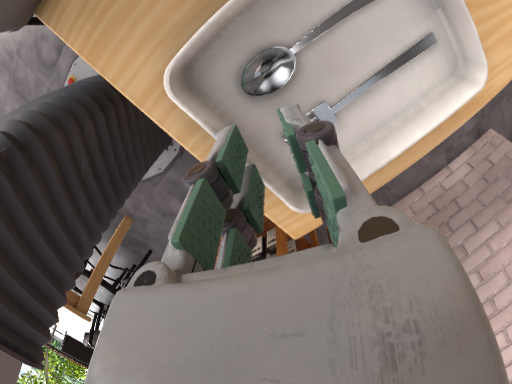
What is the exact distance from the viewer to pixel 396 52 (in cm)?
13.7

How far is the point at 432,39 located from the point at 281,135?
0.17m

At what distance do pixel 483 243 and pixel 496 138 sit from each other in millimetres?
694

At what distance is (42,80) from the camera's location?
732 millimetres

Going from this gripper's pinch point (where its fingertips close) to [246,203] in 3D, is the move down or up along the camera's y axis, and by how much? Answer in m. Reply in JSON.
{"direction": "down", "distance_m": 0.022}

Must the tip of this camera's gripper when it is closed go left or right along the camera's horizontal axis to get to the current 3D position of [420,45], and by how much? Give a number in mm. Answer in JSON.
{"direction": "right", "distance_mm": 134}

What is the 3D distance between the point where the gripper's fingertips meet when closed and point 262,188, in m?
0.03

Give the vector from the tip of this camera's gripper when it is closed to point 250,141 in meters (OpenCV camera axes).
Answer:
(-0.014, -0.028, 0.066)

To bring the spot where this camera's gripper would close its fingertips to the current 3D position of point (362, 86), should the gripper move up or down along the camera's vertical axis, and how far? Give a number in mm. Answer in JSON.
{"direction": "up", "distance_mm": 72}

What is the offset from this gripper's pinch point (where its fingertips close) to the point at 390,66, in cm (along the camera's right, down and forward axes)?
(10.4, -8.9, 1.5)

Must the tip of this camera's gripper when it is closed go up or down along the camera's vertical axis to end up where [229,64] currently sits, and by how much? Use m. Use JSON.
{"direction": "up", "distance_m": 0.084}

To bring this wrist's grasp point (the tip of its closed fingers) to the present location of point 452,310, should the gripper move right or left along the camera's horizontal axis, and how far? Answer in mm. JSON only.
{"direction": "right", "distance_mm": 17}

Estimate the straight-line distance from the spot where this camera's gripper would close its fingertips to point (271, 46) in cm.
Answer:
9.7

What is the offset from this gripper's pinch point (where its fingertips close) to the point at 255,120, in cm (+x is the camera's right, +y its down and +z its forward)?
(-1.0, -4.5, 5.6)

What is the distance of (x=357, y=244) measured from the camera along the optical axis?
0.119 ft

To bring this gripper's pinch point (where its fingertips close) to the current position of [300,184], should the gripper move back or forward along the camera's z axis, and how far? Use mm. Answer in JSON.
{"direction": "forward", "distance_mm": 92}

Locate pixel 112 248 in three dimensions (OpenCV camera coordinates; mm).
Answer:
(-835, 329, 1084)

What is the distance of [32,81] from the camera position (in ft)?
2.36

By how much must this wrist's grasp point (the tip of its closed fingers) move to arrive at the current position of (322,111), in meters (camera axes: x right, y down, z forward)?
(0.047, -0.051, 0.045)
